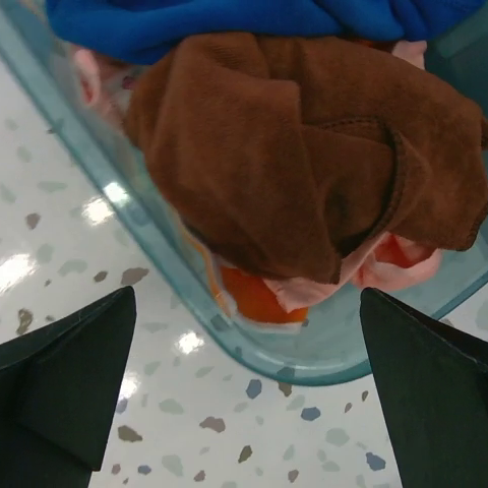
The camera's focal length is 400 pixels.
The brown towel @ (294, 147) sits 160 millimeters from the camera.
The blue towel @ (135, 31) sits 189 millimeters from the camera.
Along its longest axis, the brown towel @ (294, 147) measures 200 millimeters.
The width of the brown towel @ (294, 147) is 123 millimeters.
